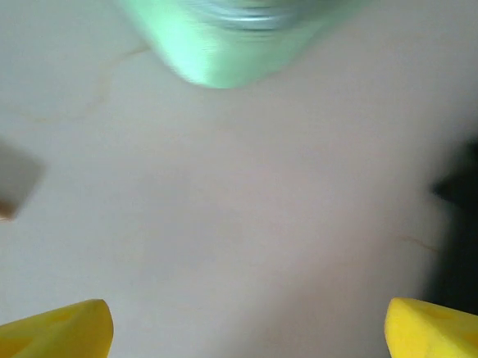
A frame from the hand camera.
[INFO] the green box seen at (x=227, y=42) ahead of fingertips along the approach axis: 0.077m
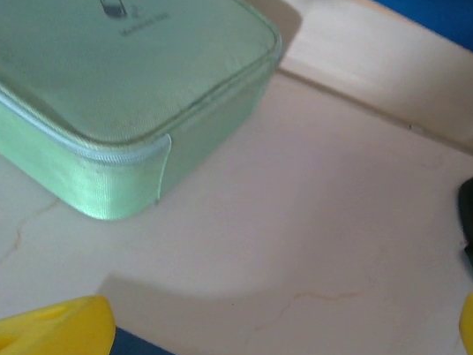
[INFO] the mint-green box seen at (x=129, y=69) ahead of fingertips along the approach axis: 0.191m
